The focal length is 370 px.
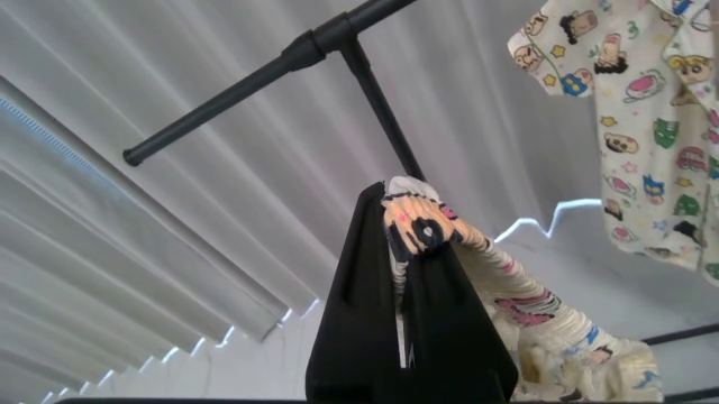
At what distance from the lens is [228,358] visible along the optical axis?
167.4 centimetres

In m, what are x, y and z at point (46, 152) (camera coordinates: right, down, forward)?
(-1.010, -0.171, 1.165)

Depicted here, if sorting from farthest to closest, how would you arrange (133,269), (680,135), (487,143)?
(133,269), (487,143), (680,135)

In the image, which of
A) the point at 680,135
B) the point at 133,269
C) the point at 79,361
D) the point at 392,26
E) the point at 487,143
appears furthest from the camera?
the point at 79,361

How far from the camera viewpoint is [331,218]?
1351 millimetres

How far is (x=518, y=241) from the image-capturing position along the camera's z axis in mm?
1366

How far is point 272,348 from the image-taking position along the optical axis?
5.216 feet

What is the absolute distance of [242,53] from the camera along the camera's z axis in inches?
37.46

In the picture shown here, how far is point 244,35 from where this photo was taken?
3.032 feet

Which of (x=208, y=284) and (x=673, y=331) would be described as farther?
(x=208, y=284)

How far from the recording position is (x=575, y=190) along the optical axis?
50.95 inches

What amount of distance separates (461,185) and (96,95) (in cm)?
116.1

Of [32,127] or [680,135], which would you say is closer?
[680,135]

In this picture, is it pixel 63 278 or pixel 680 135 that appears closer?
pixel 680 135

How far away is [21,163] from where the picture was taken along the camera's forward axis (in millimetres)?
1167

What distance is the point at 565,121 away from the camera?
3.666ft

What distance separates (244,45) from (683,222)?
102.5 cm

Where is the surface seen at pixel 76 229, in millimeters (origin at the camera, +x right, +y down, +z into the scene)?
(-1057, 94, 1352)

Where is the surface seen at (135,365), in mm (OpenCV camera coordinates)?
(-1203, 872, 1946)

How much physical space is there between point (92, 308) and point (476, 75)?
6.061 ft

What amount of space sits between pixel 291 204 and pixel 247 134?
30.0 cm

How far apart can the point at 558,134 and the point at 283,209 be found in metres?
0.946

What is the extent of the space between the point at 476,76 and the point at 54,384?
2709 millimetres
